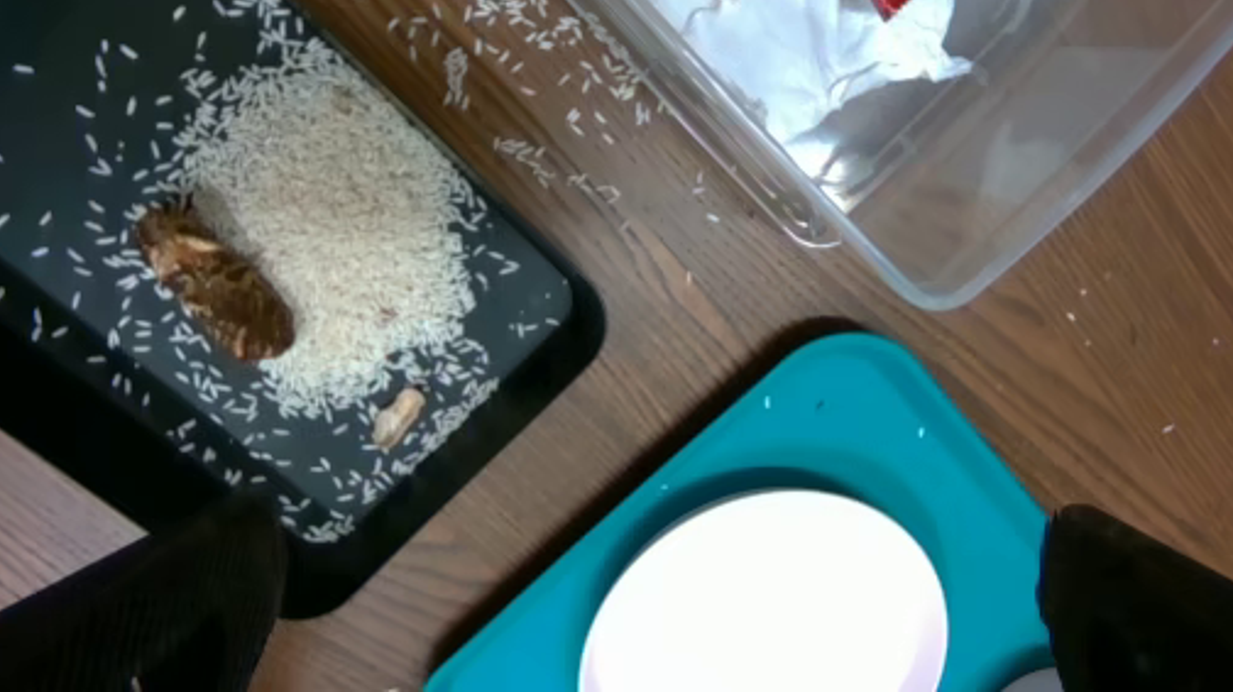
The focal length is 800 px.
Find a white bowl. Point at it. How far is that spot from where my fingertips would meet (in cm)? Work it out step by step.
Where the fingertips would meet: at (660, 536), depth ≈ 9.5 cm
White bowl: at (779, 597), depth ≈ 39.6 cm
Ahead = object depth - fingertip depth = 39.6 - 9.5 = 30.1 cm
Right of the fingertips ≈ 5.6 cm
Down from the fingertips ≈ 13.8 cm
Total distance = √(ahead² + right² + down²) = √(30.1² + 5.6² + 13.8²) = 33.6 cm
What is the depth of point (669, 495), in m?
0.38
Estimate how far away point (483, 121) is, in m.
0.33
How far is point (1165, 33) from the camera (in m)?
0.29
